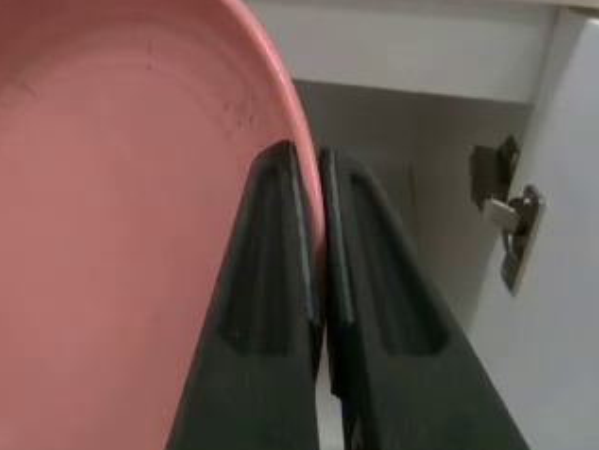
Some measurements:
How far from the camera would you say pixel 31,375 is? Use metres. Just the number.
0.170
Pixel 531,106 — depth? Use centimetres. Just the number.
35.0
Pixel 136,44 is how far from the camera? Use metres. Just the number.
0.156
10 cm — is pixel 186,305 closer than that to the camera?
No.
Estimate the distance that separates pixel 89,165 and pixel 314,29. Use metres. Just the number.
0.181
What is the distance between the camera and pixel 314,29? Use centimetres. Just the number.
31.4
